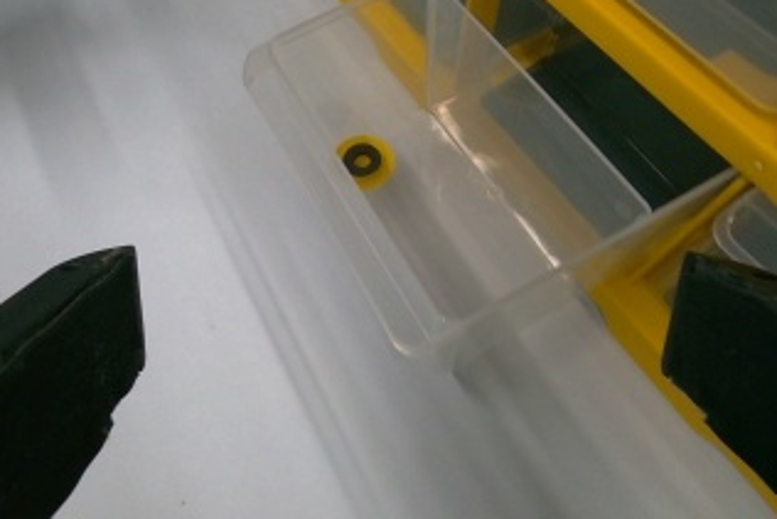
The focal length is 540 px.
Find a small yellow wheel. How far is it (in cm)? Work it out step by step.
Location: (365, 153)
Endpoints: (352, 138), (386, 180)
Span in the image = sqrt((386 - 352)**2 + (180 - 138)**2) = 54 px
True span ~ 2.5 cm
Distance from the camera = focal length * true span / span in the image = 540 * 2.5 / 54 = 25.0 cm
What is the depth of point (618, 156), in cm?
24.3
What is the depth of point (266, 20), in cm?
33.6
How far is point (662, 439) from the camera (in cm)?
21.2
